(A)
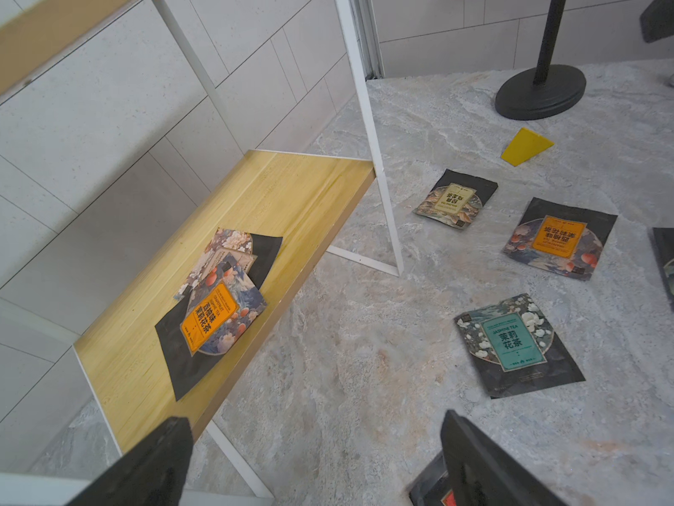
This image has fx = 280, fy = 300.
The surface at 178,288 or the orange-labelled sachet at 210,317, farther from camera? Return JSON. {"result": "surface at 178,288"}
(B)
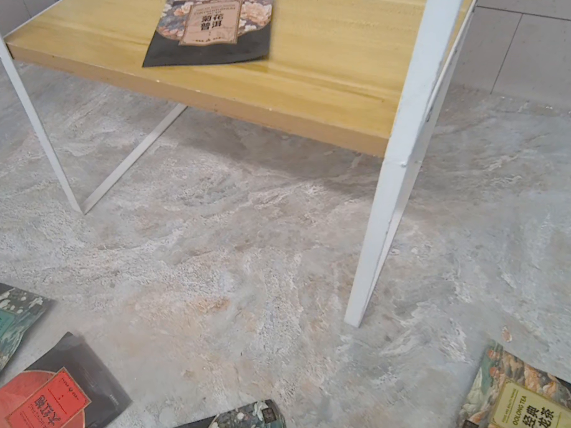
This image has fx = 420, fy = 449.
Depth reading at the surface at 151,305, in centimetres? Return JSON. {"result_cm": 34.4}
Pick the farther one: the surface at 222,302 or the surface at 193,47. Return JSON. {"result": "surface at 222,302"}
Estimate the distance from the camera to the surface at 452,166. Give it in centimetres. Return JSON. {"result_cm": 45.5}
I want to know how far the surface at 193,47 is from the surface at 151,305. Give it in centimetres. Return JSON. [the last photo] {"result_cm": 19.2}
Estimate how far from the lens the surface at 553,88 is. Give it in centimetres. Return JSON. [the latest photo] {"result_cm": 52.6}
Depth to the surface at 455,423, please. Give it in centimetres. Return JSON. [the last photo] {"result_cm": 28.3}
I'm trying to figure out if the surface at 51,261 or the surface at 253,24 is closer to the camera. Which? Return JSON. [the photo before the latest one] {"result": "surface at 51,261"}
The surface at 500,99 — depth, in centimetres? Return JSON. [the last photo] {"result_cm": 53.4}
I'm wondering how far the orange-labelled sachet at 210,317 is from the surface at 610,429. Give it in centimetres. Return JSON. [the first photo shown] {"result_cm": 32.5}
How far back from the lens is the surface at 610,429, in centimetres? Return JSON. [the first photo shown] {"result_cm": 23.3}
